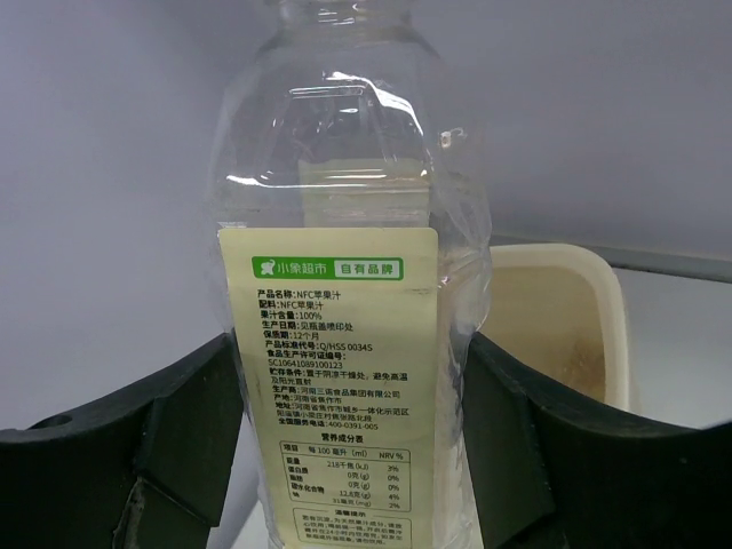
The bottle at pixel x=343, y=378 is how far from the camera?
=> around 117 mm
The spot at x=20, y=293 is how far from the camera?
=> around 446 mm
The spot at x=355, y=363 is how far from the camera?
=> around 115 mm
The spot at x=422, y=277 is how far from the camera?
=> around 103 mm
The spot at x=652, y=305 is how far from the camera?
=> around 534 mm
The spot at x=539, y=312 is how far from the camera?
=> around 387 mm
